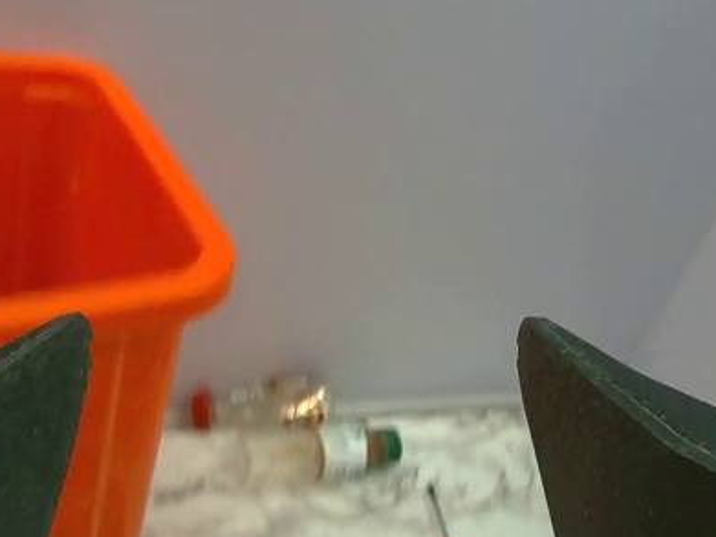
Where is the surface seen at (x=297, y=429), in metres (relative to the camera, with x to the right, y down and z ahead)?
(-0.062, 0.163, 0.734)

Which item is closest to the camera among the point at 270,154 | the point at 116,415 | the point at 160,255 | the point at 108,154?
the point at 116,415

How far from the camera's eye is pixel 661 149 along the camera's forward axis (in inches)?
29.87

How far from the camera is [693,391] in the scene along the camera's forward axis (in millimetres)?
888

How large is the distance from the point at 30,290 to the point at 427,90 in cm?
38.7

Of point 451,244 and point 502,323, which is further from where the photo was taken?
point 502,323

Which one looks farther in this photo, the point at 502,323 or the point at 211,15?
the point at 502,323

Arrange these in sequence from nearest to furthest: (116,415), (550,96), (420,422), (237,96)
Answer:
(116,415) → (237,96) → (550,96) → (420,422)

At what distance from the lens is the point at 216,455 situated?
740mm

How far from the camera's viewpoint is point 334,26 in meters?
0.572

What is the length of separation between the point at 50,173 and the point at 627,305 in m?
0.682

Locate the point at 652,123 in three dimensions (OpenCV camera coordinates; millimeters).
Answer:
(300, -148, 734)

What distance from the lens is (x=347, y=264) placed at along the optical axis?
0.728m

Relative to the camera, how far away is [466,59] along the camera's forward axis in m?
0.625

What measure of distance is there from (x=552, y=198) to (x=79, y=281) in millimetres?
473

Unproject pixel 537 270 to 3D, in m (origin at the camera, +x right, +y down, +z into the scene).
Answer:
(0.201, 0.002, 0.816)

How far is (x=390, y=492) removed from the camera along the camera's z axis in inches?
29.71

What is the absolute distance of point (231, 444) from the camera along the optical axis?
2.481 feet

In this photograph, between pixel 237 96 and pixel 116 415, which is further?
pixel 237 96

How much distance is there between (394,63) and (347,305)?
0.267 m

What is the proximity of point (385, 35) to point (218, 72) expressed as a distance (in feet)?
0.462

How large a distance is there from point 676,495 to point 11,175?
0.565m

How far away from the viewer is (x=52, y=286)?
602 millimetres
